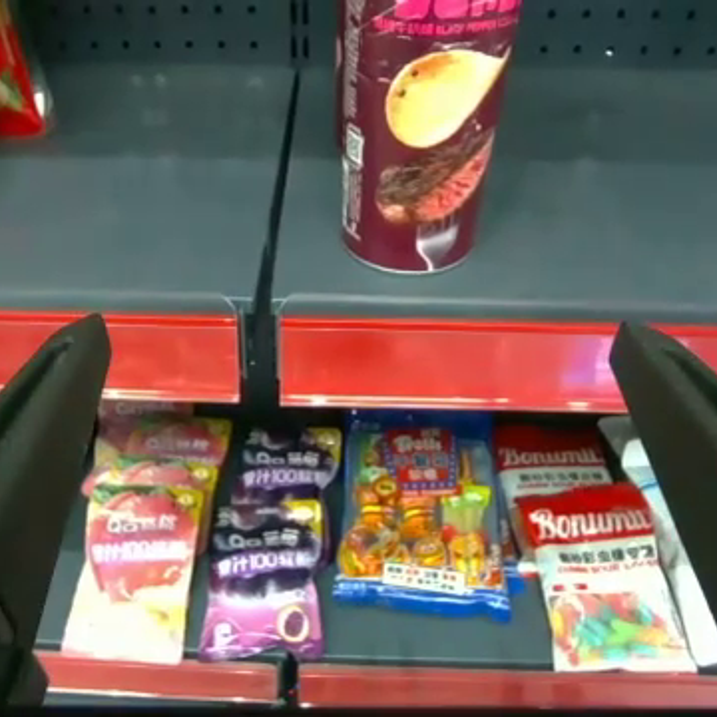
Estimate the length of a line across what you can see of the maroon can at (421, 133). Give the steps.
Actual size ≈ 6.1 cm
Opposite edges: (343, 129), (492, 138)
Apparent size = sqrt((492 - 343)^2 + (138 - 129)^2) = 149 px
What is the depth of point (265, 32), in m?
0.48
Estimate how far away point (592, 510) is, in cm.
63.3
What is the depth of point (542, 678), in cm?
57.4
